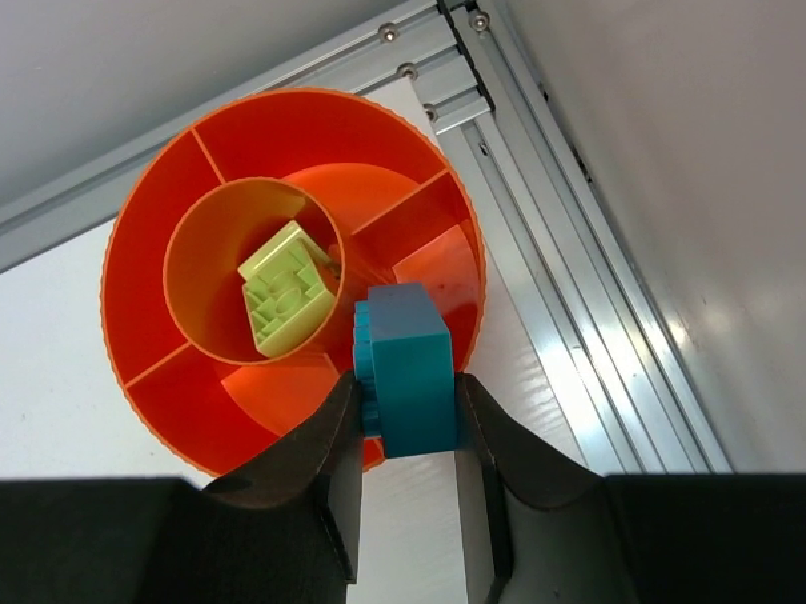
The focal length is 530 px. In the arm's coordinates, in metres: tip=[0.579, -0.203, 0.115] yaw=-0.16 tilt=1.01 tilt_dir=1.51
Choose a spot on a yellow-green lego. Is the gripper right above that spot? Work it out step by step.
Yellow-green lego: at (292, 282)
Spot straight below the gripper: (411, 383)
Error right in the image ~ -0.051 m
Error up in the image ~ 0.037 m
Image right, in the arm's axes = (cos(yaw), sin(yaw)) = (cos(-0.16), sin(-0.16)) = (0.987, -0.159)
Image up, in the arm's axes = (-sin(yaw), cos(yaw)) = (0.159, 0.987)
Move = error right * image right + error up * image up = -0.051 * (0.987, -0.159) + 0.037 * (0.159, 0.987) = (-0.044, 0.045) m
Target = tip + move = (0.579, -0.203) + (-0.044, 0.045) = (0.535, -0.158) m
Distance to move = sqrt((-0.044)**2 + 0.045**2) = 0.063 m
Lined up (within 0.02 m)? 0.063 >= 0.02, so no
